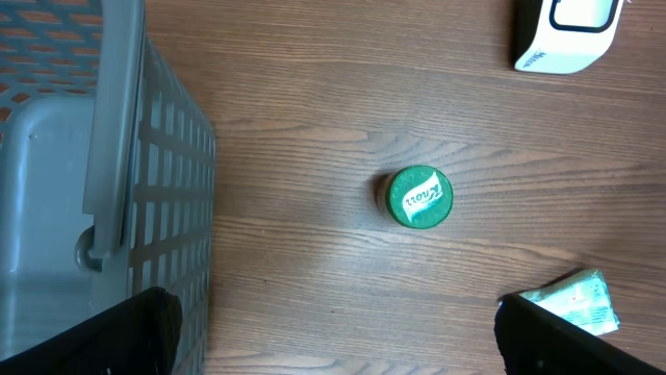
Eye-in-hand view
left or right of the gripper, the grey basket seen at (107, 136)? left
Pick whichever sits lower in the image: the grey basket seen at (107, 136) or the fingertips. the fingertips
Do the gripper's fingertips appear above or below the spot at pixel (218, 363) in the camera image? above
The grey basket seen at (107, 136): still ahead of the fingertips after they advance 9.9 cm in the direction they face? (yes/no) no
